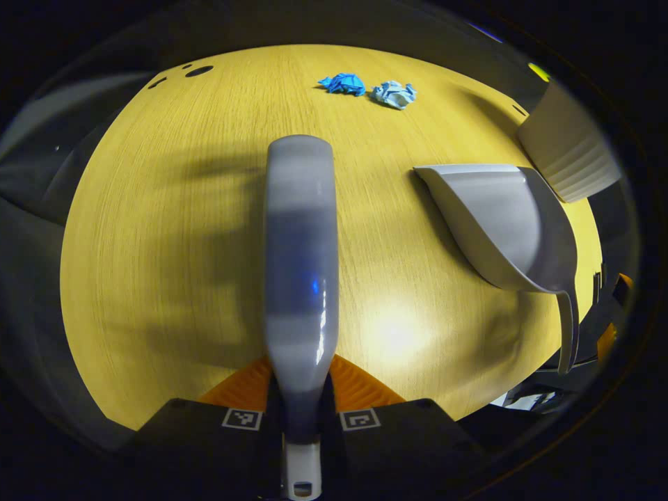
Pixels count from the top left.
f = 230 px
**Question:** I want the one farther from the camera, pixel column 360, row 169 or pixel column 374, row 335.
[A] pixel column 374, row 335 [B] pixel column 360, row 169
**Answer:** [B]

**Question:** Estimate how far from the lens pixel column 274, row 410 is.
[A] 4 centimetres [B] 7 centimetres [C] 2 centimetres
**Answer:** [B]

**Question:** Guess how far pixel column 465, row 176 is from the lens.
[A] 41 centimetres [B] 20 centimetres
**Answer:** [B]

**Question:** Need to know if pixel column 342, row 413 is further from the camera than pixel column 369, row 246.
[A] Yes [B] No
**Answer:** [B]

**Question:** What is the Euclidean distance between pixel column 342, row 413 and pixel column 274, row 410?
[A] 2 centimetres [B] 3 centimetres
**Answer:** [B]

